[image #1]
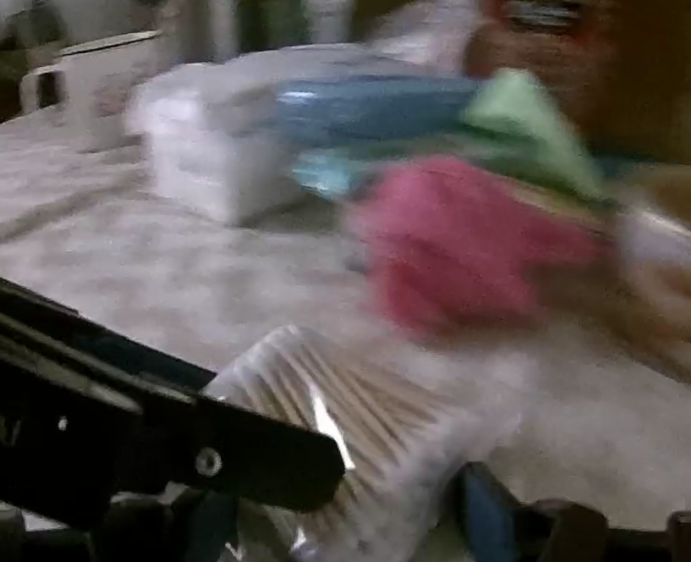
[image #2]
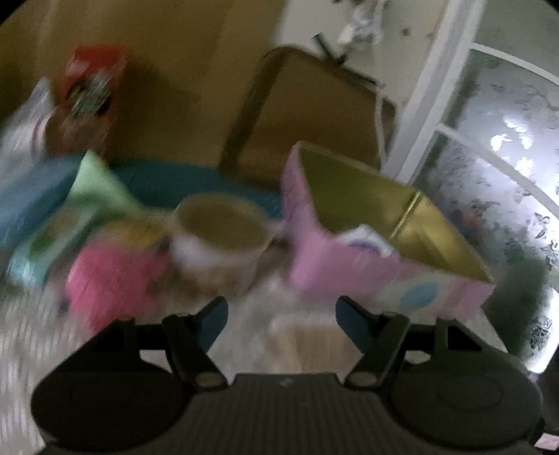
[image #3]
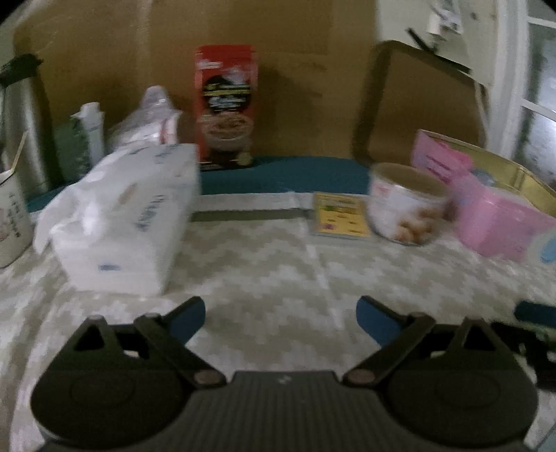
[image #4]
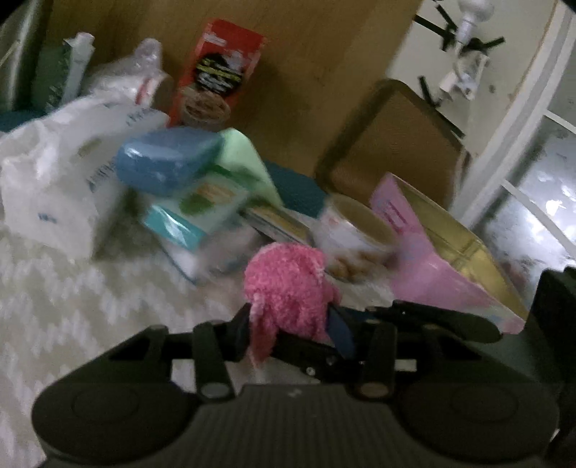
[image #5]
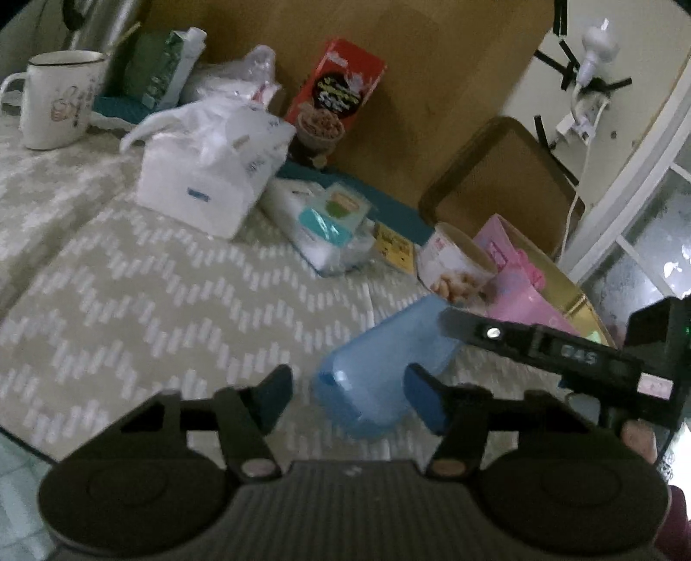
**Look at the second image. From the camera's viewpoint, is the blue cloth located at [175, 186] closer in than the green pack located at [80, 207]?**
no

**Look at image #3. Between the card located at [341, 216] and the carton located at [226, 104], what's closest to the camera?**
the card

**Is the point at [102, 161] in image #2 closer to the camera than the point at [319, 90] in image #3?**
yes

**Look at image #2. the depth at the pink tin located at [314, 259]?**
0.220 m

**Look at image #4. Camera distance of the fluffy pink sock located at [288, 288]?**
0.133 m

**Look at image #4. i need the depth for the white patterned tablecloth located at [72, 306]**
0.104 m

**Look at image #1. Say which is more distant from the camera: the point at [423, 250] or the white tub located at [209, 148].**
the white tub located at [209, 148]

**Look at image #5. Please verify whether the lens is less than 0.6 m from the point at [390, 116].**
yes

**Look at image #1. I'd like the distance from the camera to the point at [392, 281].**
0.203 m

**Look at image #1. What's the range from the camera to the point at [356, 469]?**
0.132 m

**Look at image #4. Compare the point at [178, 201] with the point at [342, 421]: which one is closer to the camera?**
the point at [342, 421]

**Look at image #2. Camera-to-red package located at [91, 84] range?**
0.221 m

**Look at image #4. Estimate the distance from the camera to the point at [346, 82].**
0.401 m

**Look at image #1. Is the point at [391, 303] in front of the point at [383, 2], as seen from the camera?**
yes

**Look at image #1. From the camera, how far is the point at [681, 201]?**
0.194 m

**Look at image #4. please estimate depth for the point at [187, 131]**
0.189 m

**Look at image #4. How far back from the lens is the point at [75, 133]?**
0.107 m

